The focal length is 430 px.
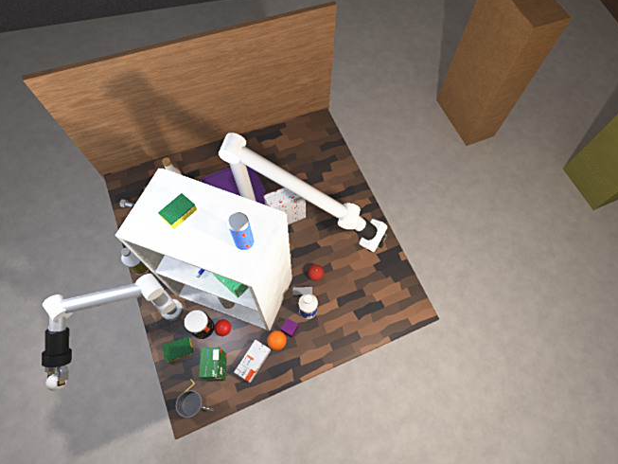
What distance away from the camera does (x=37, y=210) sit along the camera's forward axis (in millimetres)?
2562

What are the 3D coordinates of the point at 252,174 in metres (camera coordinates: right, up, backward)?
(-0.256, 0.260, -1.963)

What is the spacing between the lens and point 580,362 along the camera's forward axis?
2.214m

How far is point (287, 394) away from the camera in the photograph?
215.4 centimetres

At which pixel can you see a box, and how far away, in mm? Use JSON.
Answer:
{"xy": [212, 364], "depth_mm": 1474}

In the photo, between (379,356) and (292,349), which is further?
(379,356)

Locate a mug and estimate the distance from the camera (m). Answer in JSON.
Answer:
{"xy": [191, 404], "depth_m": 1.566}

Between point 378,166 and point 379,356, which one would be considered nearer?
point 379,356

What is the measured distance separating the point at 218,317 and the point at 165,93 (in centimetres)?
88.8

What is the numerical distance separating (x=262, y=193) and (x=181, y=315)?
0.616m

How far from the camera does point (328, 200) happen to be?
134.9 centimetres

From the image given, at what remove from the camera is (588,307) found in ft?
7.673

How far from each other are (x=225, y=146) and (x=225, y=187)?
71.1 cm

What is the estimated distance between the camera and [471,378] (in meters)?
2.182

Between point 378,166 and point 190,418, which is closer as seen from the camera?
point 190,418

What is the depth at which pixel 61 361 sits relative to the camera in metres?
1.442

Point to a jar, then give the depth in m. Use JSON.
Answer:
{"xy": [199, 324], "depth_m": 1.563}

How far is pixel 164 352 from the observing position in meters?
1.618

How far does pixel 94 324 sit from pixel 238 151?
1.558m

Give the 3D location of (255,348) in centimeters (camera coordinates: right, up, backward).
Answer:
(-20.0, -43.5, -161.0)
